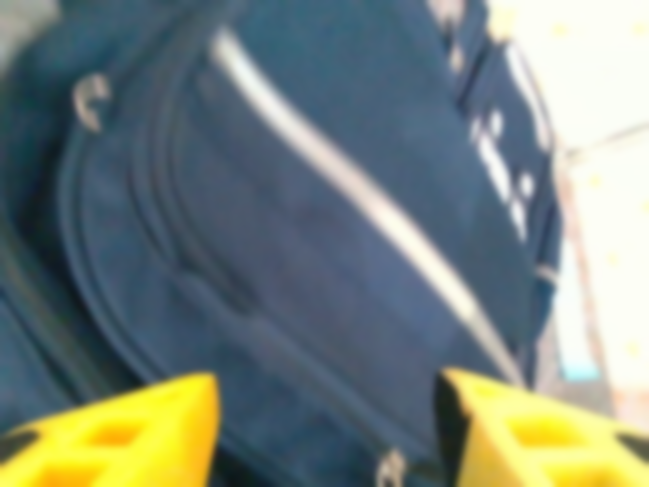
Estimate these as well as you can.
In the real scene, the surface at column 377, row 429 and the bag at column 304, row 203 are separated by 3 inches, point to point.
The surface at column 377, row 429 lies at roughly 5 inches from the camera.
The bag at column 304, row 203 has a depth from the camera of 5 inches.
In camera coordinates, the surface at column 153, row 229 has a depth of 5 inches.
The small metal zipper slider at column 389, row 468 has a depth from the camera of 6 inches.
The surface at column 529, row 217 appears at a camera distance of 12 inches.
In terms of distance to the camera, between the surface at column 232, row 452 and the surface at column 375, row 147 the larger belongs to the surface at column 375, row 147.
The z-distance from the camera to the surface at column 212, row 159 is 5 inches.
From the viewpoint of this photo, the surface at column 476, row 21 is 12 inches away.
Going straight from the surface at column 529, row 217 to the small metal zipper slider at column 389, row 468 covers 10 inches.
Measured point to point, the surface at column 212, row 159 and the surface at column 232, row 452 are 4 inches apart.
